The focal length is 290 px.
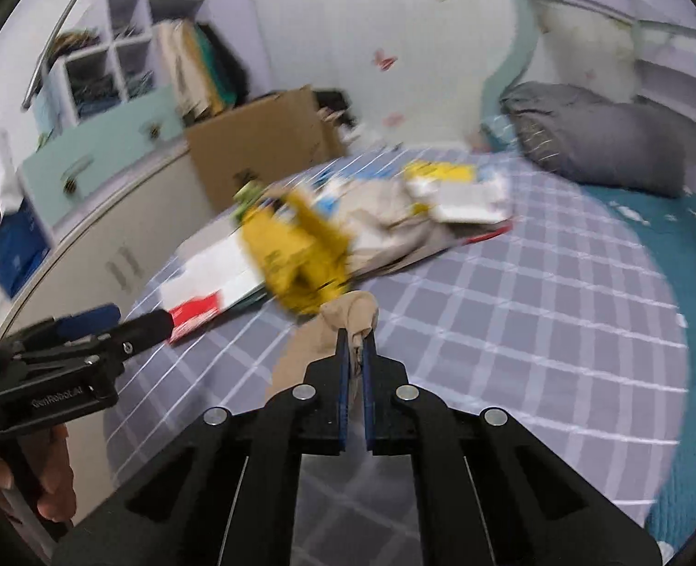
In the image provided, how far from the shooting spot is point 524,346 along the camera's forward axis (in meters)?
0.148

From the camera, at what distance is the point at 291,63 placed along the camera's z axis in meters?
1.179

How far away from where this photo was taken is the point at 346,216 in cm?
24.9

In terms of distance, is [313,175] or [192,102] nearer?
[313,175]

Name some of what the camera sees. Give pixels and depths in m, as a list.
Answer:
- checked tablecloth (515, 313): 0.167 m
- crumpled brown paper (342, 320): 0.135 m

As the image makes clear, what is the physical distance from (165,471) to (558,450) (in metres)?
0.163

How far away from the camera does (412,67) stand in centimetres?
112.4

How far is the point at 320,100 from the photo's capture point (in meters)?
1.171

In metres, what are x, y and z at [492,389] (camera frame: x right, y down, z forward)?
(0.079, 0.060, 0.136)

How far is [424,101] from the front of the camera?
1245 mm

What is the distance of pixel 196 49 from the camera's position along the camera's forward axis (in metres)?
0.797

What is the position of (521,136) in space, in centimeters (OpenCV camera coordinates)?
(71.3, -59.3, 89.9)

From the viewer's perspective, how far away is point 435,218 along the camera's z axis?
0.713 feet

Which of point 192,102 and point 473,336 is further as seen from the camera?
point 192,102

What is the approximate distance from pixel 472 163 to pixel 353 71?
1.263m

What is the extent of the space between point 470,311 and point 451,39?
1520 millimetres

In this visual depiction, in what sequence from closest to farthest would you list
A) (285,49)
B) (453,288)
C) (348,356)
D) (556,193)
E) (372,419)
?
(372,419) < (348,356) < (453,288) < (556,193) < (285,49)

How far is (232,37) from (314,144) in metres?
0.927
